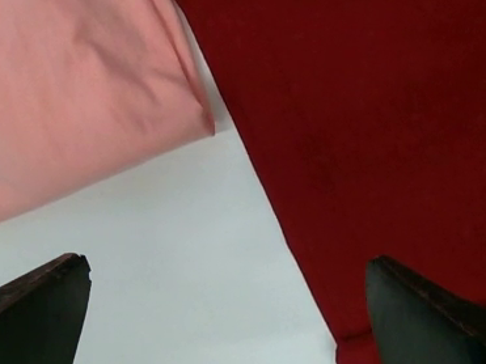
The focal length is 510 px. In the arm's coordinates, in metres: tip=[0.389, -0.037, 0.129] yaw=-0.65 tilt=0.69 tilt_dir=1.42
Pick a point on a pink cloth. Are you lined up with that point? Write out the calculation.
Pink cloth: at (8, 62)
Spot straight below the gripper: (315, 176)
Gap right in the picture: about -0.142 m
Gap up in the picture: about 0.054 m
Picture right, in the arm's axes = (cos(yaw), sin(yaw)) = (cos(-0.65), sin(-0.65)) = (0.796, -0.605)
Picture up, in the arm's axes = (-sin(yaw), cos(yaw)) = (0.605, 0.796)
Move = gap right * picture right + gap up * picture up = -0.142 * (0.796, -0.605) + 0.054 * (0.605, 0.796) = (-0.080, 0.129) m
Target = tip + move = (0.389, -0.037) + (-0.080, 0.129) = (0.309, 0.092) m
Length of the move = sqrt((-0.080)^2 + 0.129^2) = 0.152 m
Lined up (within 0.02 m)? 0.152 >= 0.02, so no
